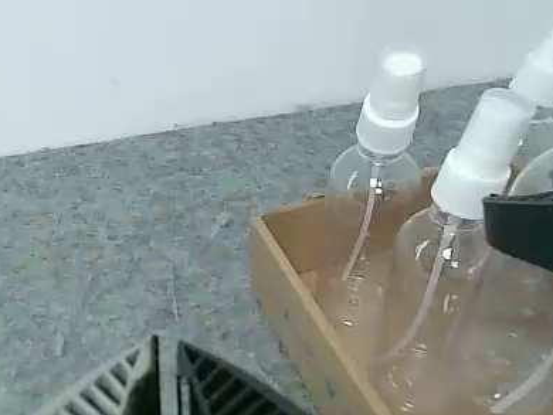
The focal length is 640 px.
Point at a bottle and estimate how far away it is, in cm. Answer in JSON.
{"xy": [440, 245], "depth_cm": 23.3}
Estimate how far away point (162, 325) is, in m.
0.324
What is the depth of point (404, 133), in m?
0.249
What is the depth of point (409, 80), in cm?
23.1
